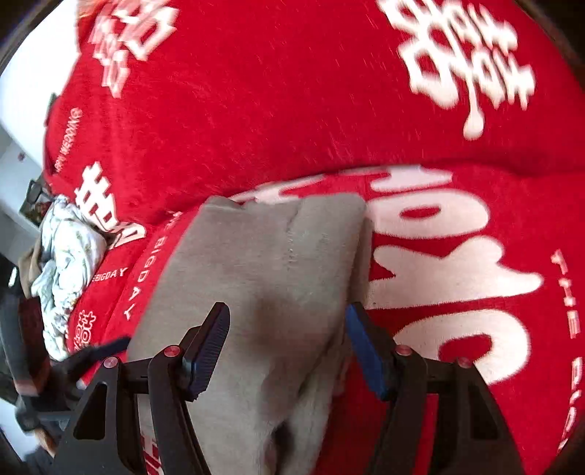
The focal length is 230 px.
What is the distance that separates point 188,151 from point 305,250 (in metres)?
0.224

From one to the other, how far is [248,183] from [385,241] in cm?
21.4

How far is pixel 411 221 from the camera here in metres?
0.192

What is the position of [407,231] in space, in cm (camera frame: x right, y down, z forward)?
(11.1, -1.7, 18.8)

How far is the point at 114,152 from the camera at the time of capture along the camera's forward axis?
13.42 inches

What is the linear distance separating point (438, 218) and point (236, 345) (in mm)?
210

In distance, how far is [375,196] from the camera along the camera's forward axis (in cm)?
23.2

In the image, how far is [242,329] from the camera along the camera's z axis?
16.0cm

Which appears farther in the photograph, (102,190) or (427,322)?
(102,190)

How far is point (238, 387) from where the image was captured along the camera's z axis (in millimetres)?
132

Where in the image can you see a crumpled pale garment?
[66,256]

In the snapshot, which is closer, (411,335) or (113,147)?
(411,335)

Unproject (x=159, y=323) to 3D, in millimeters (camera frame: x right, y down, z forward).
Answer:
(-126, 73, 188)

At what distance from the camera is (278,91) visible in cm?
19.0

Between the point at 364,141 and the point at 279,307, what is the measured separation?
0.616 feet

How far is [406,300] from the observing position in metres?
0.152

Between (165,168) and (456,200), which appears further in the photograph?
(165,168)

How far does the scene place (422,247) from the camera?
0.563 ft
